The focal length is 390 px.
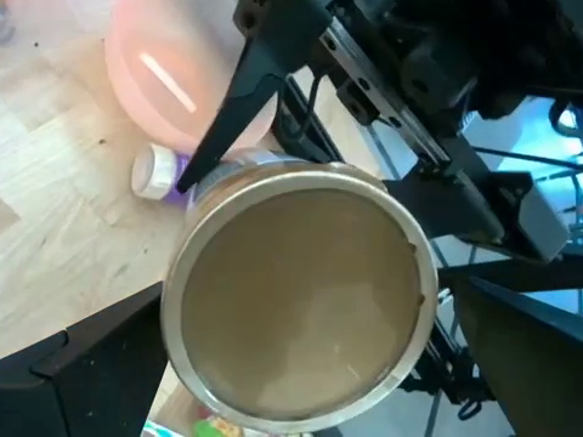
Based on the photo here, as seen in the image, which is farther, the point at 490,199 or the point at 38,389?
the point at 490,199

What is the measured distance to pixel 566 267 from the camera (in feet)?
1.396

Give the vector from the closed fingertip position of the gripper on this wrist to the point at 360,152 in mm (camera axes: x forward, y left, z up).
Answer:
(508, -100, 123)

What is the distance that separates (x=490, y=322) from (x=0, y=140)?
0.329 meters

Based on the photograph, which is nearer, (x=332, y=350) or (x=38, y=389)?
(x=38, y=389)

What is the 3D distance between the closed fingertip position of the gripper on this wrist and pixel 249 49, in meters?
0.082

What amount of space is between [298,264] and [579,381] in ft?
0.180

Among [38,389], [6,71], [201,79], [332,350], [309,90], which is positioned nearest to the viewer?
[38,389]

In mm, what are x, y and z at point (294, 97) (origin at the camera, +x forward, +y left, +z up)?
(506, -3, 155)

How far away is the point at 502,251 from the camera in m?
0.171

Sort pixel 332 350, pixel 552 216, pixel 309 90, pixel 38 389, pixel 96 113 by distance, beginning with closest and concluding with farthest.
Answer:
pixel 38 389, pixel 332 350, pixel 552 216, pixel 96 113, pixel 309 90

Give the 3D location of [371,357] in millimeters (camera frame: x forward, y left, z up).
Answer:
(92, -18, -32)

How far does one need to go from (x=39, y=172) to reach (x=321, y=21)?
0.872ft

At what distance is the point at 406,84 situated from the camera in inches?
5.46

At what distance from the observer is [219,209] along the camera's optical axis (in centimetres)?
7.9

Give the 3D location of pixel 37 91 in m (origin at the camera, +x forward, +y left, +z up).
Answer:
(0.302, 0.201, 0.100)

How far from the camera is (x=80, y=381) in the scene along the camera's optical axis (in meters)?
0.063

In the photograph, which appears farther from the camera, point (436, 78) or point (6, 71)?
point (6, 71)

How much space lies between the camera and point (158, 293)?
0.301 feet

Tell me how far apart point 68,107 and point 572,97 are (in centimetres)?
33.9

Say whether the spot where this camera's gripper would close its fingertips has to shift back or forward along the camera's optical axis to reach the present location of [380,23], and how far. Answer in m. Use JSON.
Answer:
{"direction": "forward", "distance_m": 0.028}

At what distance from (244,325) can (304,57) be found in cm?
8.9

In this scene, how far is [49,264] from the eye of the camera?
0.286m

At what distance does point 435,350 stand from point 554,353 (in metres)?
0.641

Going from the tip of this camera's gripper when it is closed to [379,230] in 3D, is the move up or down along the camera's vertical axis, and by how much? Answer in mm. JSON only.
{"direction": "up", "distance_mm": 18}

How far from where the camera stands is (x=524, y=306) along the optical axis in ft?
0.281

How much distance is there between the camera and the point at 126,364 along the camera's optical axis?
0.077 meters
